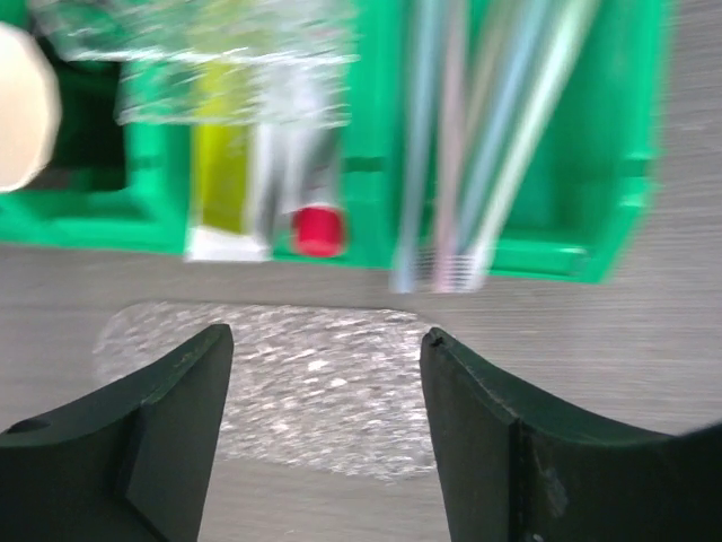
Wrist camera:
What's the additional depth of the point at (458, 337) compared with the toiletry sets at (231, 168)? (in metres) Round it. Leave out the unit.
0.07

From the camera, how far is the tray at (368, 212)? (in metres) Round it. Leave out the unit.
0.24

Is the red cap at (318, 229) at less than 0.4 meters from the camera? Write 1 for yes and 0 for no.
1

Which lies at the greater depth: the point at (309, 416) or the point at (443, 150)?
point at (309, 416)

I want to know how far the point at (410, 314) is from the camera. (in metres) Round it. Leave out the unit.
0.32

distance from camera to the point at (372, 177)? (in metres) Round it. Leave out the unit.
0.23

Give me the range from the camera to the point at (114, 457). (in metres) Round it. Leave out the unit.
0.07

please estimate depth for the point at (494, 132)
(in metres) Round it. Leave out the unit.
0.26

